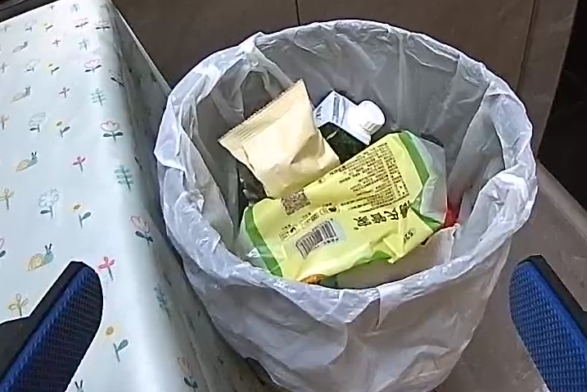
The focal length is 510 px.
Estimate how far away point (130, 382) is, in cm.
22.1
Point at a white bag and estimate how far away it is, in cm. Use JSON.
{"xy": [360, 349], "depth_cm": 28.3}
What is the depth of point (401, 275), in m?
0.374
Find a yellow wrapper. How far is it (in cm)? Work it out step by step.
Position in the image: (378, 205)
Edges: (328, 172), (373, 261)
Span in the image = sqrt((373 - 328)^2 + (261 - 172)^2) = 100 px
Real span: about 7.5 cm
Distance = focal length * real span / span in the image = 510 * 7.5 / 100 = 38.2 cm
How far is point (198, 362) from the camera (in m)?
0.261
